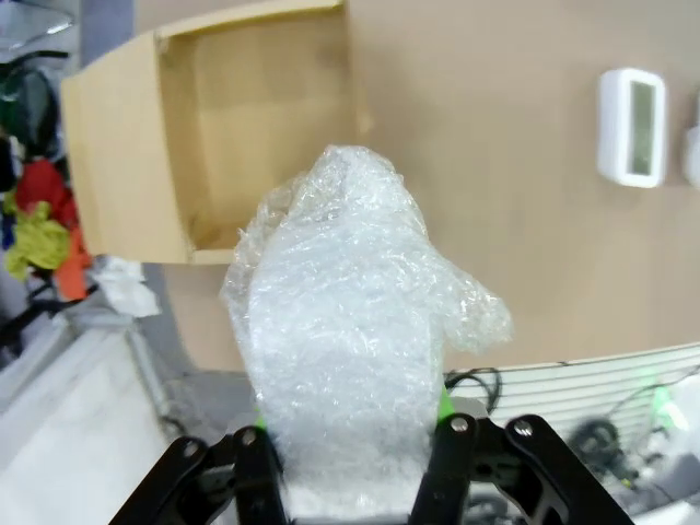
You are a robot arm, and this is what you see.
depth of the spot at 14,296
154.4 centimeters
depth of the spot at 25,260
121.5 centimeters
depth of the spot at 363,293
9.7 centimeters
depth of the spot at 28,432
91.3 centimeters
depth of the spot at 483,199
43.3 centimeters
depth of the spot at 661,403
68.4 centimeters
